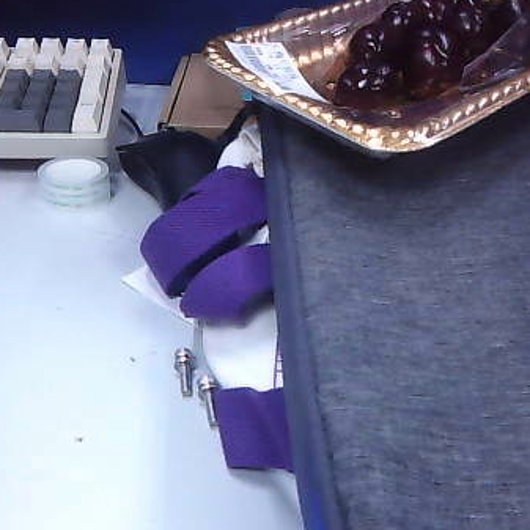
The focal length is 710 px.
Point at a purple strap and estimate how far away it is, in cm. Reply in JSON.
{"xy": [233, 283], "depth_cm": 31.2}
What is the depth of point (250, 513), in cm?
26.9
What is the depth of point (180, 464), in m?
0.29
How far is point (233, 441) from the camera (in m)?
0.29
